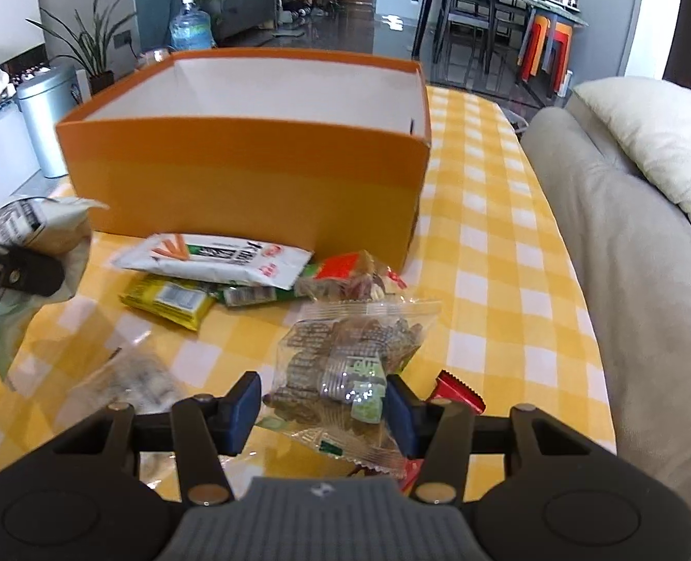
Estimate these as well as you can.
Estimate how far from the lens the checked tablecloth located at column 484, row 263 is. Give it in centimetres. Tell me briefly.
Somewhere near 30.8 cm.
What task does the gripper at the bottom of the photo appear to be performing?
It appears to be picking up a packaged item from the table.
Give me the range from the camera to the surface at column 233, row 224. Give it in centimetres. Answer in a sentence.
It's 27.6 cm away.
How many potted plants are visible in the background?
One potted plant
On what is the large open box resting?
On the table with the checked cloth
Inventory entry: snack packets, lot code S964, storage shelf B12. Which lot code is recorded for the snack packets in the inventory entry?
S964
